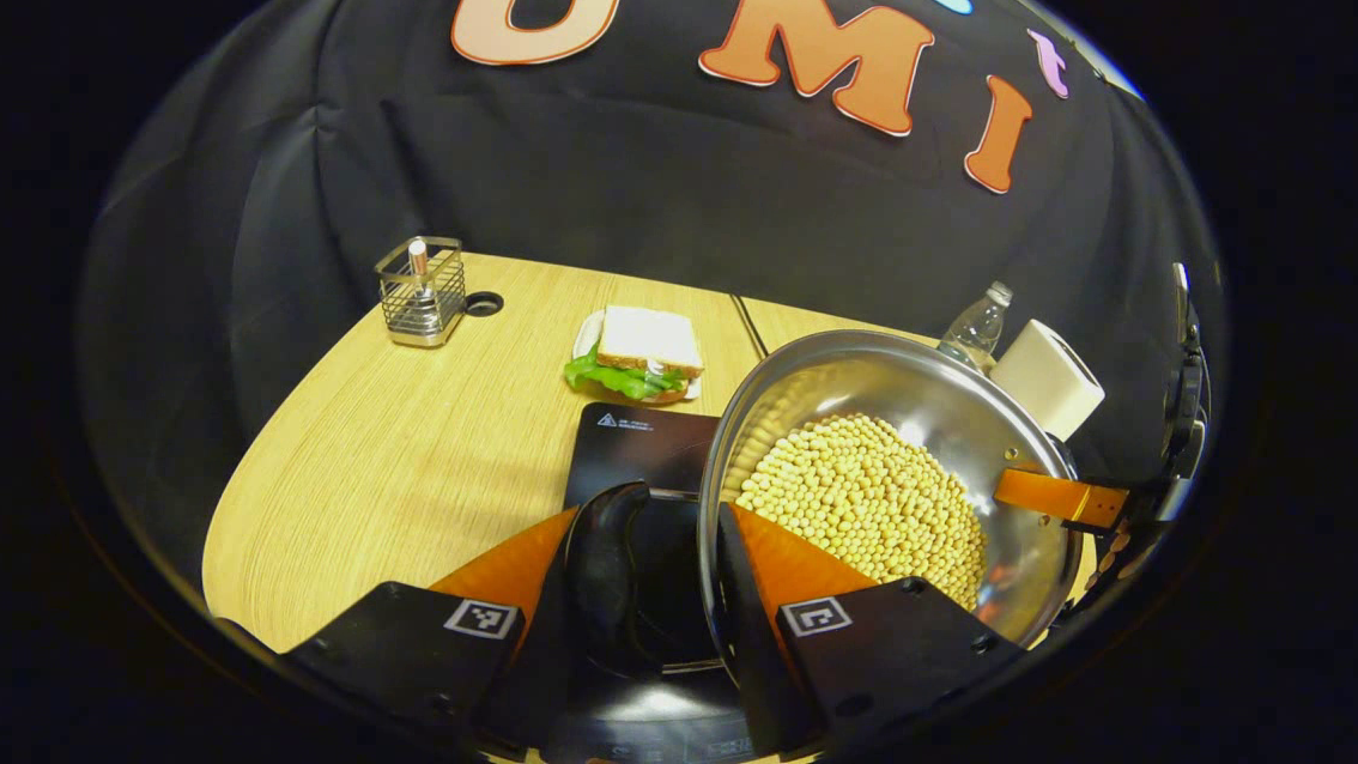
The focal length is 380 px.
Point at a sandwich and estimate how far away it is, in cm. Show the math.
Position in the image: (641, 361)
Endpoints: (595, 344), (703, 367)
Span in the image = sqrt((703 - 595)^2 + (367 - 344)^2) = 110 px
True span: about 11.1 cm
Depth = focal length * true span / span in the image = 380 * 11.1 / 110 = 38.3 cm
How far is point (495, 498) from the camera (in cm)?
25.6
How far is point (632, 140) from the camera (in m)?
0.491
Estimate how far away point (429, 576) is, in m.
0.185
